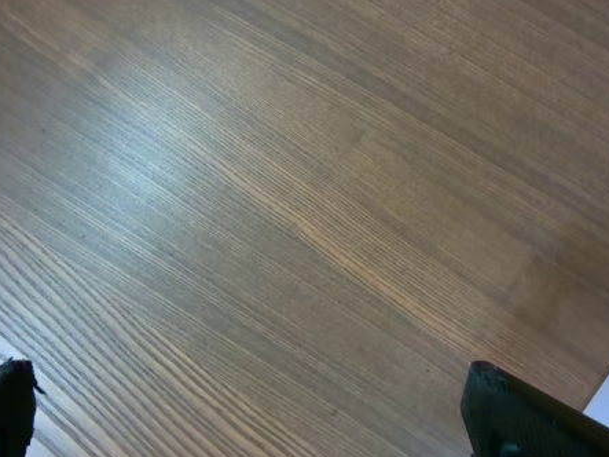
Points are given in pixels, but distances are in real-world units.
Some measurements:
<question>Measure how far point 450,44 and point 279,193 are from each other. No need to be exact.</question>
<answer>19cm</answer>
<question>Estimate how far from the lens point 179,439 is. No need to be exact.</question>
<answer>31cm</answer>
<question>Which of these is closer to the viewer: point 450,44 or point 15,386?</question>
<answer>point 15,386</answer>
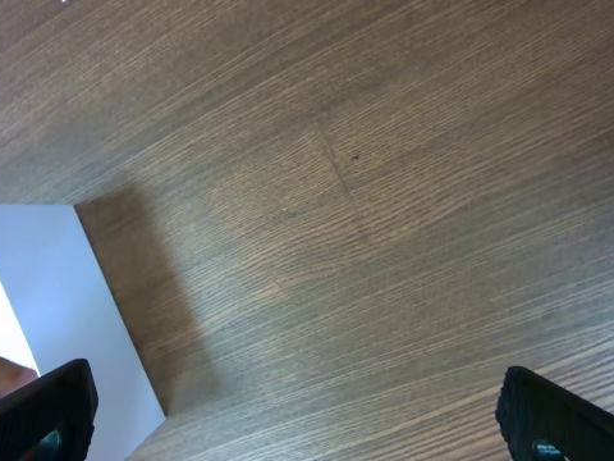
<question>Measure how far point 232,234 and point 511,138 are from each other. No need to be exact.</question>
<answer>21cm</answer>
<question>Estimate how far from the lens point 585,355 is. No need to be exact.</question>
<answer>28cm</answer>
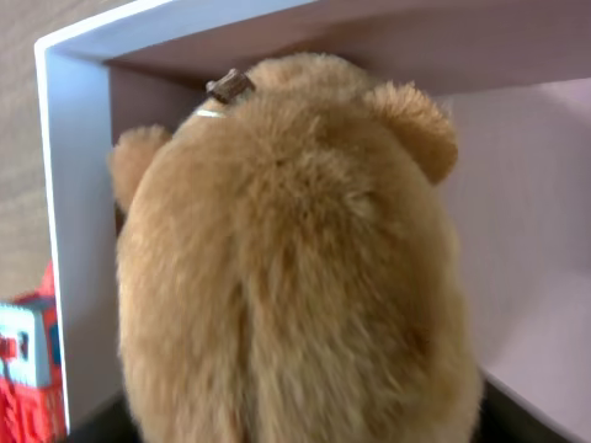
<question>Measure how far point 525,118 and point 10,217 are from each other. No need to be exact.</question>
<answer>32cm</answer>
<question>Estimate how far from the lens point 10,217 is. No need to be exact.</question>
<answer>29cm</answer>
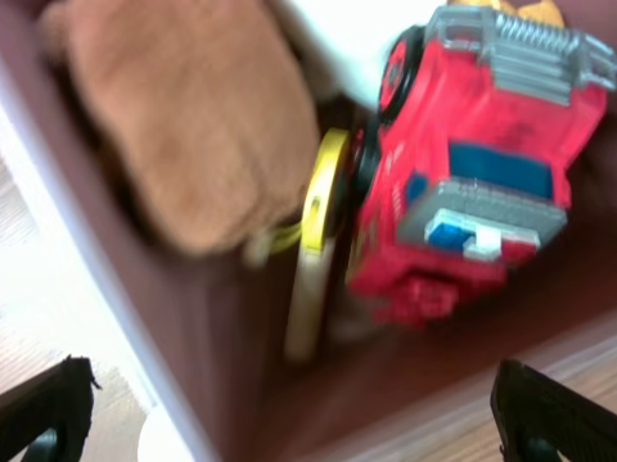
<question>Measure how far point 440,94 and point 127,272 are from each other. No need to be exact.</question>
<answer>11cm</answer>
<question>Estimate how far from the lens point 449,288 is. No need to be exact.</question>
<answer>14cm</answer>
